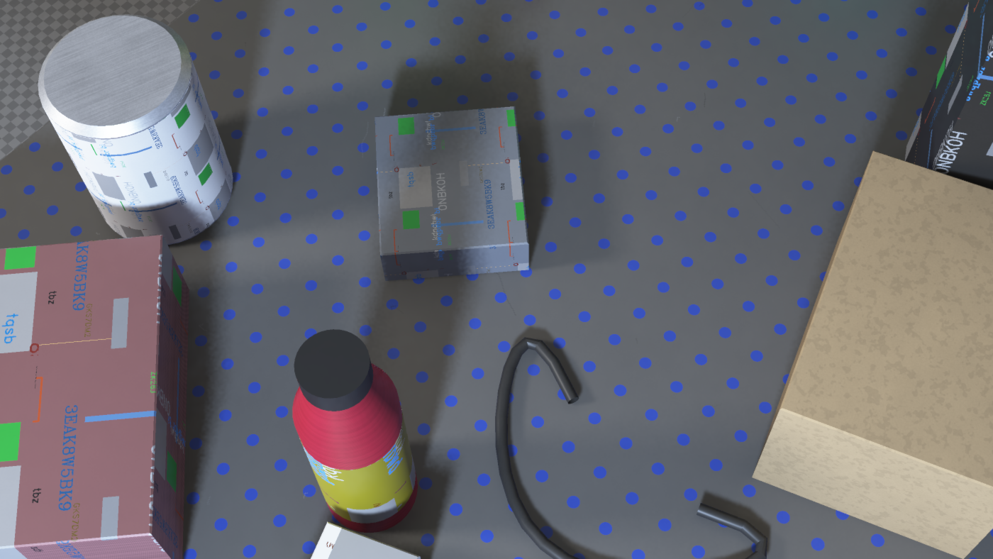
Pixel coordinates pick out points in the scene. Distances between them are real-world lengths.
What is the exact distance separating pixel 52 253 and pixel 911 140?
0.453 meters

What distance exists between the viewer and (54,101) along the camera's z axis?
641mm

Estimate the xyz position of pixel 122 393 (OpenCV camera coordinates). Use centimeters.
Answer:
(-17.3, 5.3, 62.4)

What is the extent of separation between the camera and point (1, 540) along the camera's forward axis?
23.31 inches

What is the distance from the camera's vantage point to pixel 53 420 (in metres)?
0.618

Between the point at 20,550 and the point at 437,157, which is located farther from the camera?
the point at 437,157

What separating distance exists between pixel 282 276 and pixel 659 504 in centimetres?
23.1

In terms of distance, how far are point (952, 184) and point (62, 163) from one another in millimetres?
474

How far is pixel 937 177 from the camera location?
0.636 m

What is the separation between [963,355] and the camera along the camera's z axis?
59.3cm

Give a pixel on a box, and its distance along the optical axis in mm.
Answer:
[450,194], 706 mm

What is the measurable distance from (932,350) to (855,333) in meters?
0.034

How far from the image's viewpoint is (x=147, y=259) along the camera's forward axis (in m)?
0.657

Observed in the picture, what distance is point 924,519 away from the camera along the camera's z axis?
61.7 cm

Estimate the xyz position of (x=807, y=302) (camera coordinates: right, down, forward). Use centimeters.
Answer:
(16.2, 1.2, 70.4)

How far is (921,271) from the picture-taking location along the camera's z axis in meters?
0.613

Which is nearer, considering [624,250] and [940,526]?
[940,526]

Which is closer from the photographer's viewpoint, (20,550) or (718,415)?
(20,550)
